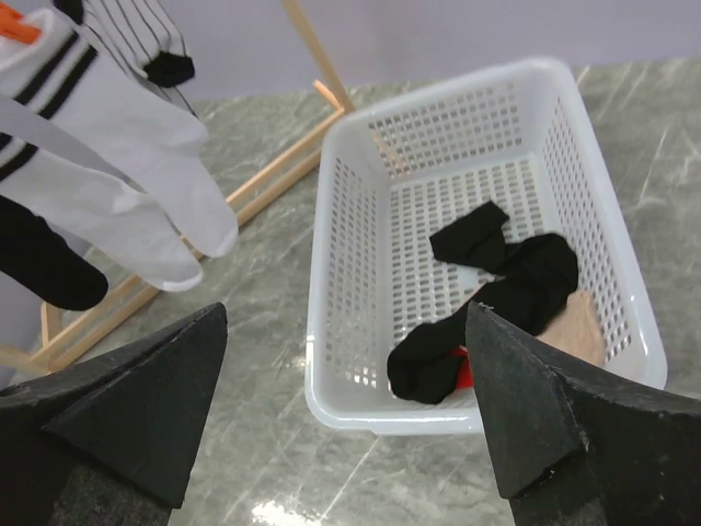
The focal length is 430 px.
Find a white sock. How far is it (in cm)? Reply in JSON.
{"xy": [57, 76], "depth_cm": 34.0}
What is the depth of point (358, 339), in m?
0.428
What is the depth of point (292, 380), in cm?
49.3
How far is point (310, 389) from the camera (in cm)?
36.1
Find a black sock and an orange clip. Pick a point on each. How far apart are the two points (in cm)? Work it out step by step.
Black sock: at (37, 258), depth ≈ 49.6 cm
Orange clip: at (20, 35), depth ≈ 31.4 cm
Gap in the image plane ≈ 20.5 cm
Depth gap = 49.6 - 31.4 = 18.2 cm
Distance = sqrt(gap in the image plane^2 + depth gap^2) = sqrt(20.5^2 + 18.2^2) = 27.4 cm
